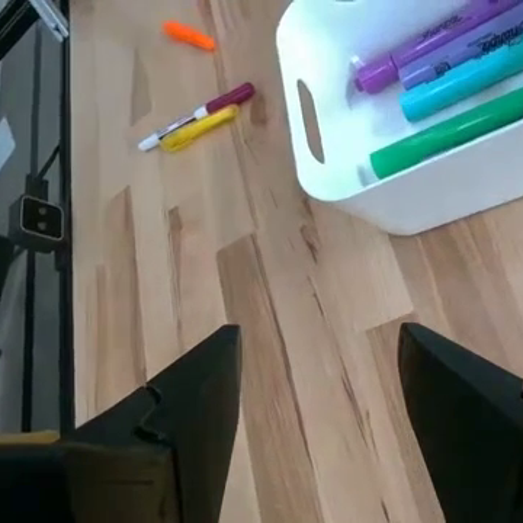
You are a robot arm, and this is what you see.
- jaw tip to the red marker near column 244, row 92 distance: 0.322 m
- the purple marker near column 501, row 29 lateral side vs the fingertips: right
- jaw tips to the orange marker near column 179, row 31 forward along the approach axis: 0.415 m
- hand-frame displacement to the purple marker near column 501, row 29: 0.112 m to the right / 0.085 m up / 0.194 m forward
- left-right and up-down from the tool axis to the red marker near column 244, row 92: 0.041 m to the left / 0.049 m up
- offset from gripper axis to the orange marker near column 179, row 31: 0.111 m to the left / 0.105 m up
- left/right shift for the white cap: 0.134 m to the left
